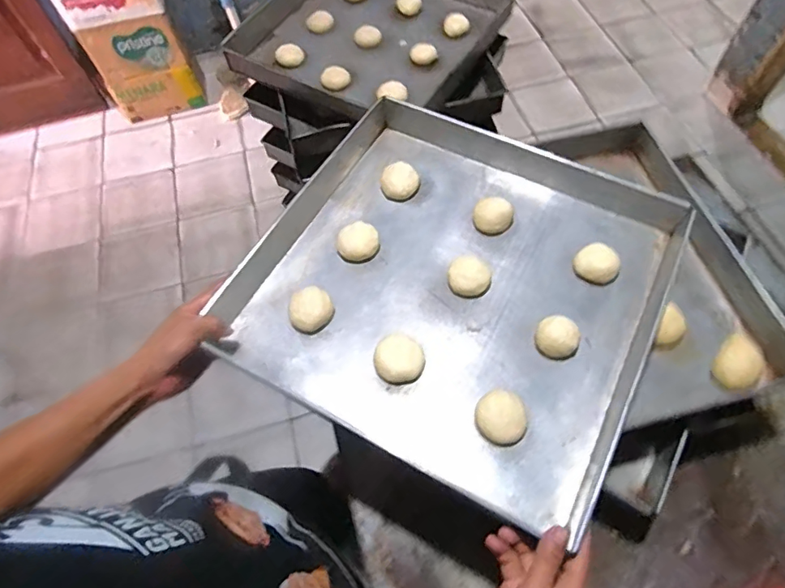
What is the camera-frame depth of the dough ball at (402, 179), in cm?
69.4
